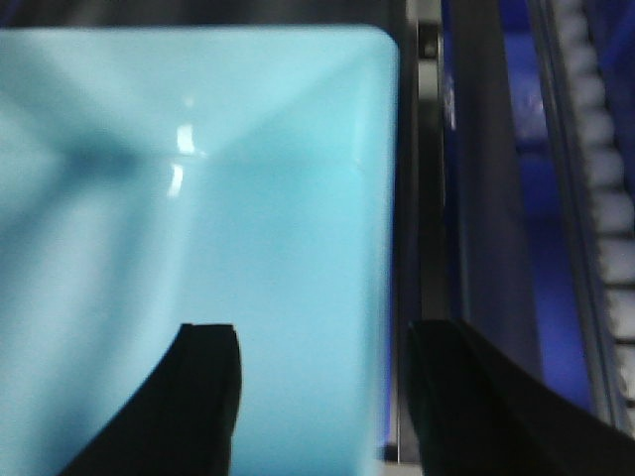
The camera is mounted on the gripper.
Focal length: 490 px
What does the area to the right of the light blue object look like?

It has dark strips and metal rails, with a deep blue surface between them.

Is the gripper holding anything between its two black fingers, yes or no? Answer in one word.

No

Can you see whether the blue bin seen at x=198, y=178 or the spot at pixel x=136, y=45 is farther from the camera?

The blue bin seen at x=198, y=178

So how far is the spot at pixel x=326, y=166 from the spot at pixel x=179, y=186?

Around 9.3 centimeters

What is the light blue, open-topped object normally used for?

Holding or storing items

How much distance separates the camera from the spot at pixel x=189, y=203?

Around 30.3 centimeters

